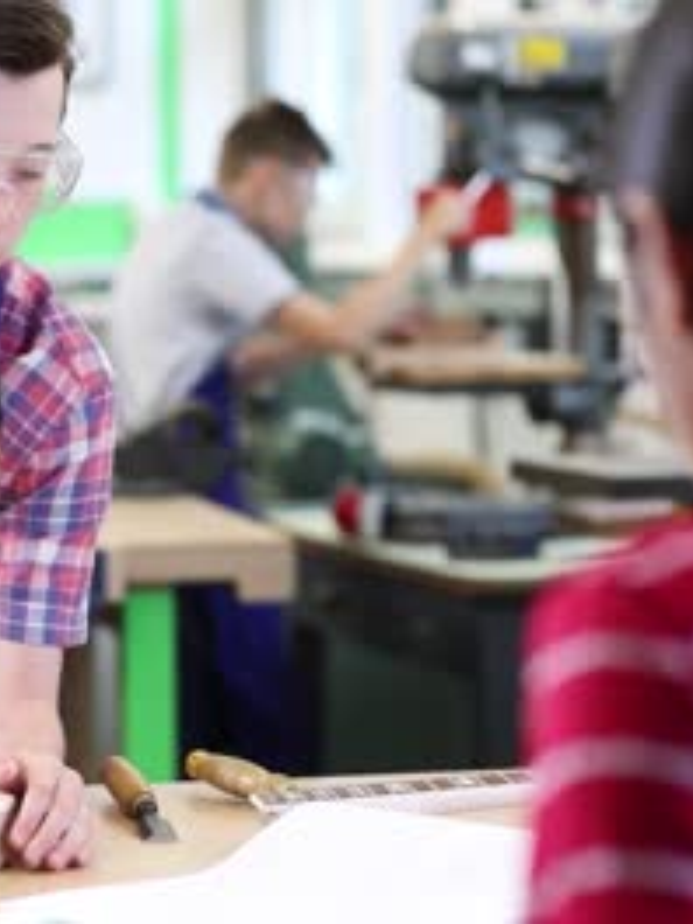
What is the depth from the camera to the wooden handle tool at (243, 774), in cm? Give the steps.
Edges: (187, 754), (279, 791)
Real span parallel to the image plane ≈ 7.7 cm
Span in pixels = √((279 − 187)² + (791 − 754)²) = 99 px
Focal length ≈ 2700 px
Depth = focal length × real span ÷ span in pixels = 2700 × 7.7 ÷ 99 = 210.0 cm
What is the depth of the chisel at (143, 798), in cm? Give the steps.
Edges: (108, 756), (163, 842)
Real span parallel to the image plane ≈ 7.7 cm
Span in pixels = √((163 − 108)² + (842 − 756)²) = 102 px
Depth = focal length × real span ÷ span in pixels = 2700 × 7.7 ÷ 102 = 203.8 cm
